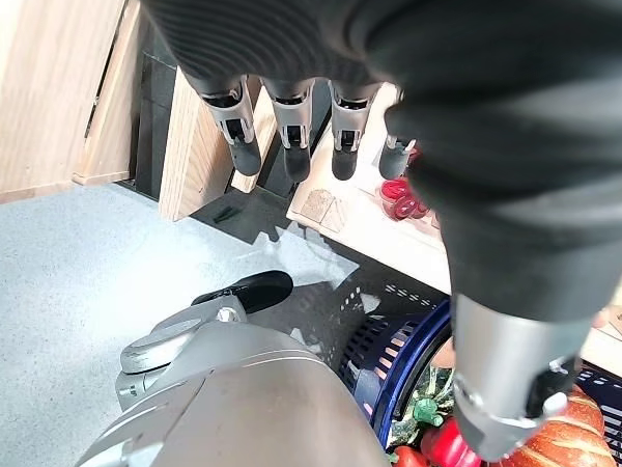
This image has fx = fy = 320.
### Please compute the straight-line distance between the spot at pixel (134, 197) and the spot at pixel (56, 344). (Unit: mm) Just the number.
303

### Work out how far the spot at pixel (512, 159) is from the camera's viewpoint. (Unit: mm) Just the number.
45

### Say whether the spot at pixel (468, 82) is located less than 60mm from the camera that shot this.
yep

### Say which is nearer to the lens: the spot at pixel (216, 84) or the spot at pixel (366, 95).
spot at pixel (216, 84)

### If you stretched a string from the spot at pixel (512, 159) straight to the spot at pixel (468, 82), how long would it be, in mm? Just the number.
12

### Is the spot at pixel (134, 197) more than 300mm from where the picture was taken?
yep

